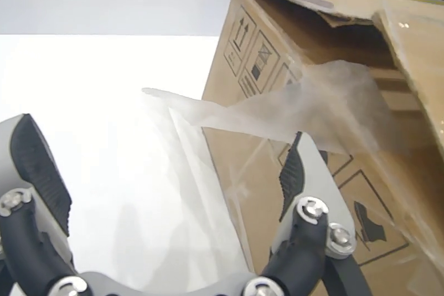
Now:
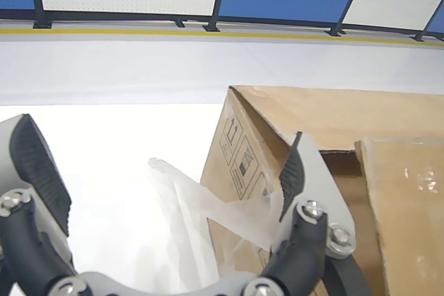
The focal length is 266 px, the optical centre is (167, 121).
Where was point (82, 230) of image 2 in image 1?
[70, 158]
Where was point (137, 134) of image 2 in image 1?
[129, 64]
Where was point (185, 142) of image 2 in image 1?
[182, 72]
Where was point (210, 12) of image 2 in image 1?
out of view
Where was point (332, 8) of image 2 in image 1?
out of view
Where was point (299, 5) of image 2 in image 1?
out of view
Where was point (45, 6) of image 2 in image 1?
out of view
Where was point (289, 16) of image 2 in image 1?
out of view
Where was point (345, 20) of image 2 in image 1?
out of view
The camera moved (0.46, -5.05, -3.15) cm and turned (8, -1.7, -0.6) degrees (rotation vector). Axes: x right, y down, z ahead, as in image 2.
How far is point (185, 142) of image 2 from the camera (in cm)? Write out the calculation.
Match in image 1: (182, 72)
Lens distortion: small
Corrected for the turn = (182, 72) rotated by (-8, 1.7, 0.6) degrees = (190, 110)
Parallax in y = 110 - 142 = -32 px
Pixels from centre = 110 - 121 = -11 px
Depth = (focal length * move down - pixels from centre * move ahead) / parallax = (266 * (-5.05) - (-11) * (-3.15)) / (-32) = (-1343.3 - 34.65) / (-32) = -1377.95 / (-32) = 43.1 cm
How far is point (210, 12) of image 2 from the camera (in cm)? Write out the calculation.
Match in image 1: out of view, so can't triangulate
Estimated depth ≈ 247.3 cm
